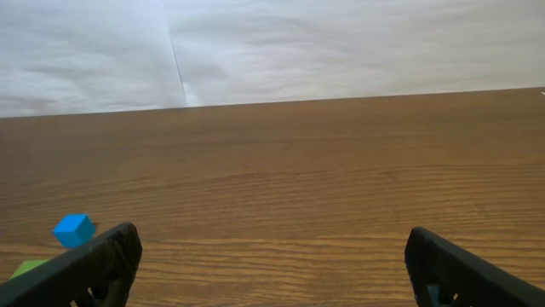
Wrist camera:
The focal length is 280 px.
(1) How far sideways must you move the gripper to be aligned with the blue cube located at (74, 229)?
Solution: 23 centimetres to the left
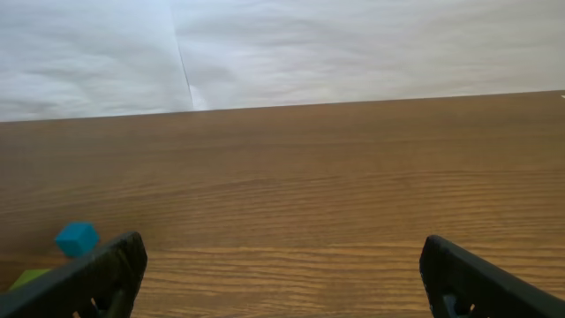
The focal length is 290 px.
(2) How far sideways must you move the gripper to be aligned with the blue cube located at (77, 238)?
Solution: 23 centimetres to the left
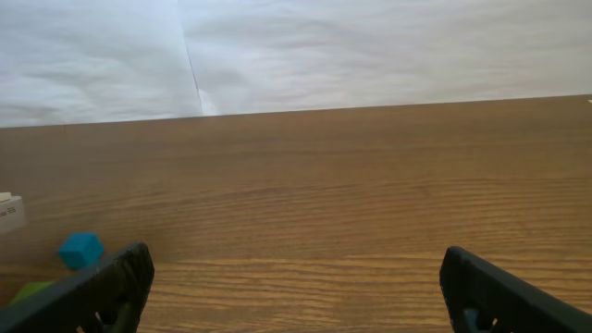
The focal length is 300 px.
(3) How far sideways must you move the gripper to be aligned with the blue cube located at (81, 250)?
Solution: 23 centimetres to the left
